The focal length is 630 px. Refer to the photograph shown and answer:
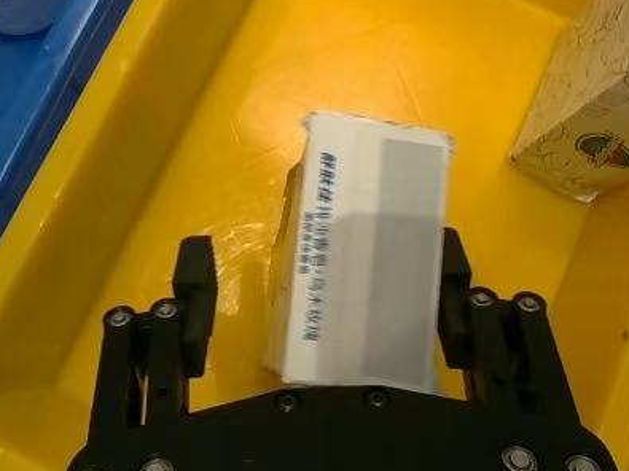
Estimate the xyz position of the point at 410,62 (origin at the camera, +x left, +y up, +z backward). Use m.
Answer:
(-0.038, 0.068, -0.245)

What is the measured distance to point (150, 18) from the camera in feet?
0.590

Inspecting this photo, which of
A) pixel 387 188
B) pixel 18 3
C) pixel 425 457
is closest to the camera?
pixel 425 457

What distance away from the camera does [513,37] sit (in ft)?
0.800

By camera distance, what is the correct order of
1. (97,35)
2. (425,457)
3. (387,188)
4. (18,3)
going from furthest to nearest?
1. (18,3)
2. (97,35)
3. (387,188)
4. (425,457)

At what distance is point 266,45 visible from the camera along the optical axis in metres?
0.248

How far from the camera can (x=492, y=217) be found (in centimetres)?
23.8

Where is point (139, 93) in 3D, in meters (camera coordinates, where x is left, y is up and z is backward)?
(0.055, 0.045, -0.191)

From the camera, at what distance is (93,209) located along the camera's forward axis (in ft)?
0.645

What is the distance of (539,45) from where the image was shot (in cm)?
24.3

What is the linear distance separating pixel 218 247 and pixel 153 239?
0.082 ft

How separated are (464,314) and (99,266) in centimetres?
13.1

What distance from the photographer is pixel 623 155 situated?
0.186m

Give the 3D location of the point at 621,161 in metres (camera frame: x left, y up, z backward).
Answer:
(-0.093, 0.023, -0.191)

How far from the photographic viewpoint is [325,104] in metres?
0.244

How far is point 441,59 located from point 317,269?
136 millimetres

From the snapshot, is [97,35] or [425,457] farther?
[97,35]

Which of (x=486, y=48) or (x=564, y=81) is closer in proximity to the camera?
(x=564, y=81)

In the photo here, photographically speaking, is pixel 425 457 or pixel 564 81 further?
pixel 564 81

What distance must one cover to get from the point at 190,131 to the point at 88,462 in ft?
0.500

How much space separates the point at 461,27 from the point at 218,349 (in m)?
0.157

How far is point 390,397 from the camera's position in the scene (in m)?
0.127

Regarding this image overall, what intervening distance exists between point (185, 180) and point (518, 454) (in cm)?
16.3
